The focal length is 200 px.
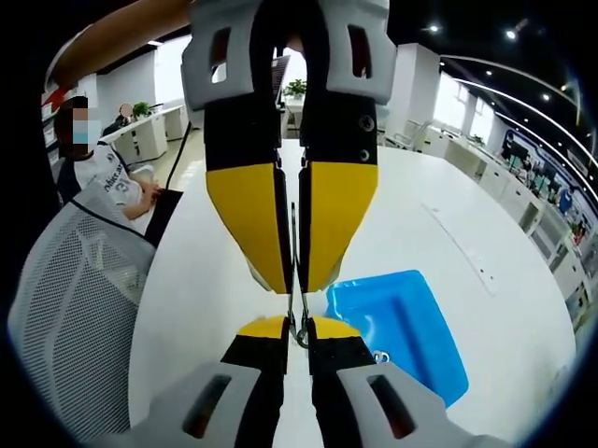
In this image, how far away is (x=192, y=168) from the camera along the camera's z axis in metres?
2.237

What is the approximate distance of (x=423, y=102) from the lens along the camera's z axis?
2973mm

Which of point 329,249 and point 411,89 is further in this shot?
point 411,89

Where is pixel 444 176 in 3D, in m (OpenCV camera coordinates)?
(0.581, -0.209, 0.627)

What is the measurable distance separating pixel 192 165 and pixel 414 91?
14.098ft

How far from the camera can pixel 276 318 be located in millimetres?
97

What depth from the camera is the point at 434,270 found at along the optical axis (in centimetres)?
27.5

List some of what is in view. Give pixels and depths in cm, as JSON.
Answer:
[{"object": "washer", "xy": [380, 357], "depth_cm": 17.1}]

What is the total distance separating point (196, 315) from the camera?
0.647 ft

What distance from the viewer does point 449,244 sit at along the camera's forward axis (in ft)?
1.070

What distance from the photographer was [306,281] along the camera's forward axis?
0.069 meters

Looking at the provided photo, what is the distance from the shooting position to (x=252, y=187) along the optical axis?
5.4 cm

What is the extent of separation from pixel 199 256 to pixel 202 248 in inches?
0.61

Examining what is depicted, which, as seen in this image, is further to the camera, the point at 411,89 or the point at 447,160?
the point at 411,89

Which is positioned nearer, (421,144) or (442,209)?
(442,209)

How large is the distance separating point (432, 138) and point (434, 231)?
3.300 meters

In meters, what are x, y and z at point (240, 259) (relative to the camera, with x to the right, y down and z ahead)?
(-0.086, 0.045, 0.270)

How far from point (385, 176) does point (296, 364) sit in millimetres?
528
